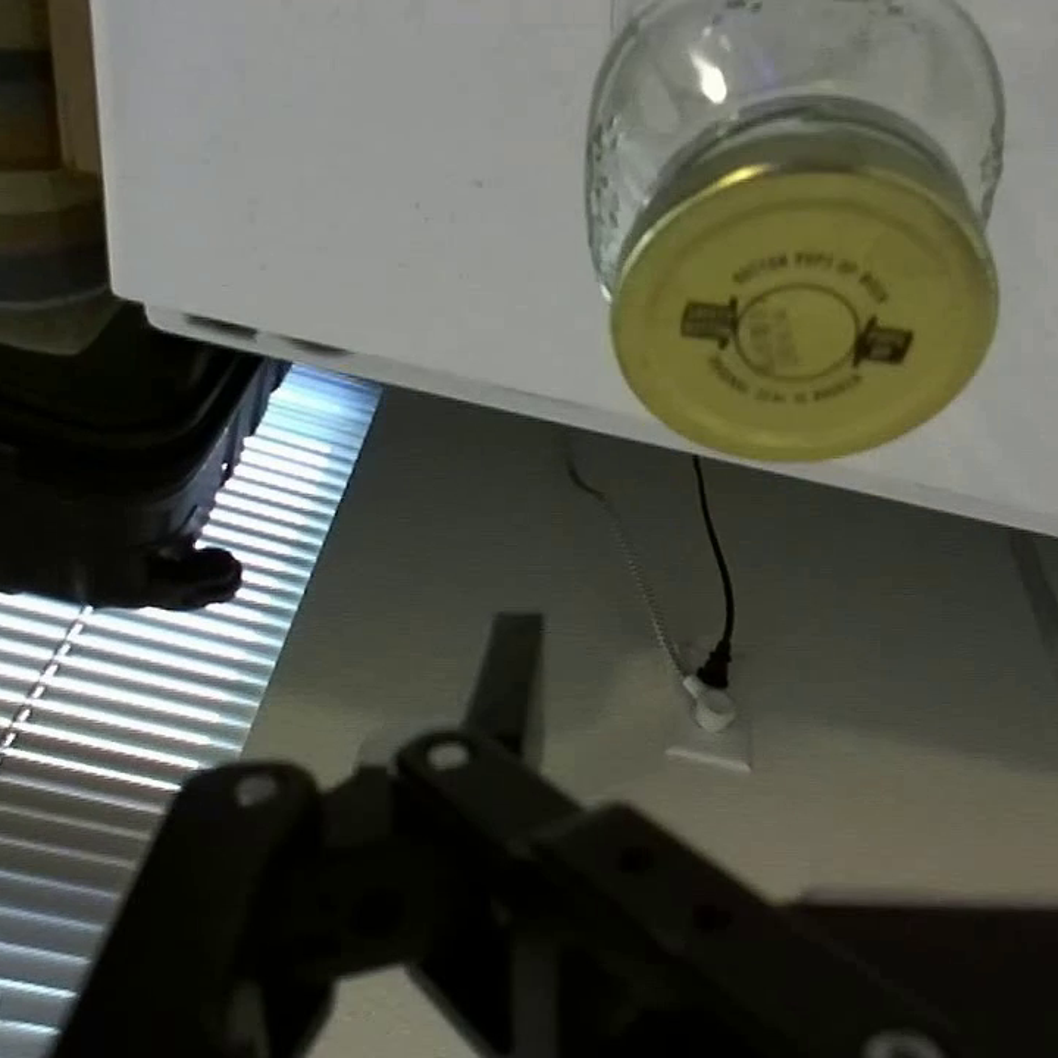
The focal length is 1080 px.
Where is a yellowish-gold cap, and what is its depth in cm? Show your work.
Position in the image: (804, 291)
Edge pixels: (613, 295), (997, 295)
Apparent span = 997 − 613 = 384 px
Actual span ≈ 6.4 cm
Distance = focal length × actual span / apparent span = 1080 × 6.4 / 384 = 18.0 cm
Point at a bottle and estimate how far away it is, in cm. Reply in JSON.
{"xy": [798, 115], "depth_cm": 17.2}
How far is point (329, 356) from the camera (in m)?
0.409
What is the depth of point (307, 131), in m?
0.344
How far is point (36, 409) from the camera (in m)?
0.677
